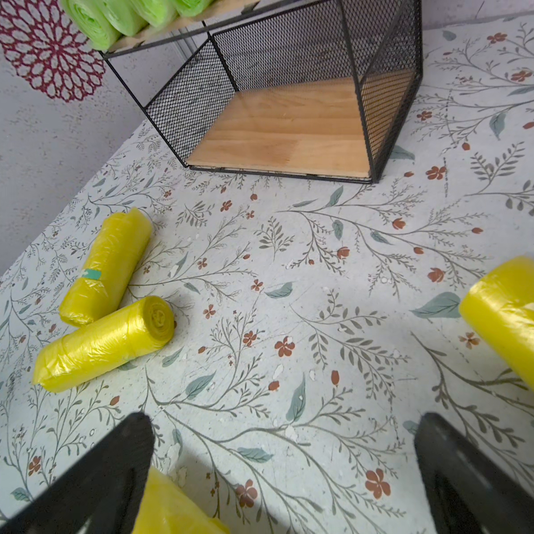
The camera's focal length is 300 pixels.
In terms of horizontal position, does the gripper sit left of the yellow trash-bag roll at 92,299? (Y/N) N.
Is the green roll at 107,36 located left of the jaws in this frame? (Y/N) Y.
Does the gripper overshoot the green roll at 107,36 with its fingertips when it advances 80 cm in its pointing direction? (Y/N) Y.
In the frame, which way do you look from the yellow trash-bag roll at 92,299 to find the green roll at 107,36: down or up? Up.
